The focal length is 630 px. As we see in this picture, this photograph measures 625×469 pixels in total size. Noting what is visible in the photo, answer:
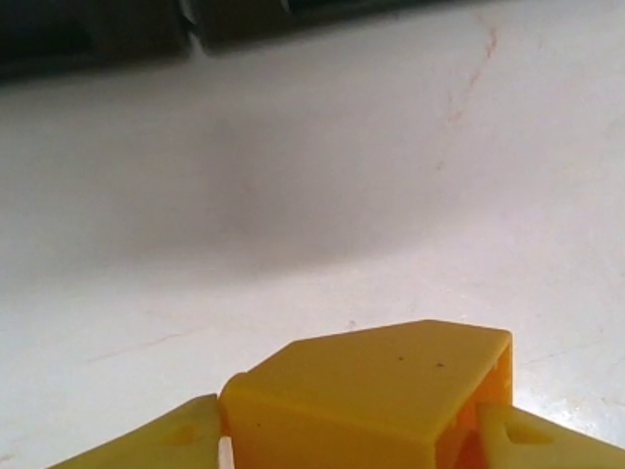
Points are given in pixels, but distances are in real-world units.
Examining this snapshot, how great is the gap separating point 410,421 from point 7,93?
10.9cm

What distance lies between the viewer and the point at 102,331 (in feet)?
0.47

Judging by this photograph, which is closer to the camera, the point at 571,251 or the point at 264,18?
the point at 264,18

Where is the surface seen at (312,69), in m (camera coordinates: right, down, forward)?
(0.000, -0.037, 0.139)

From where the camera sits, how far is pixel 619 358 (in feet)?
0.51

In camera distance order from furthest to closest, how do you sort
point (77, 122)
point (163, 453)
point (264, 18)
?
point (77, 122), point (264, 18), point (163, 453)

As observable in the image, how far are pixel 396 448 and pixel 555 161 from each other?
0.10 metres

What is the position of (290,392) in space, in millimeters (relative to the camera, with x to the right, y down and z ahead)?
(-3, 20, 82)

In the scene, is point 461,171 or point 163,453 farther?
point 461,171

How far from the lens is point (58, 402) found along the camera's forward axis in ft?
0.47

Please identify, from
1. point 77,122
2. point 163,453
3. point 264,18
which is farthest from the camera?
point 77,122

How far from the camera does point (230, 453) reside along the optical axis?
0.08 metres

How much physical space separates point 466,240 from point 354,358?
61 millimetres

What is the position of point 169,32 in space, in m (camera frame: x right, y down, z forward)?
(-0.023, -0.033, 0.102)

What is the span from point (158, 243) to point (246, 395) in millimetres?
67

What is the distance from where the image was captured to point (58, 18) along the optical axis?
98mm

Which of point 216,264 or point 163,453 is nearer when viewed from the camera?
point 163,453

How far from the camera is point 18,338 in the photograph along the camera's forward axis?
5.59 inches

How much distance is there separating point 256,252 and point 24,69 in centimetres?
6.1

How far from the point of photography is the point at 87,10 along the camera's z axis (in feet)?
0.32

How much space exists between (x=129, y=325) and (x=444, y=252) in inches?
2.89

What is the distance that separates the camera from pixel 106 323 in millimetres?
143

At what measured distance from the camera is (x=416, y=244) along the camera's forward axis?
0.481 feet
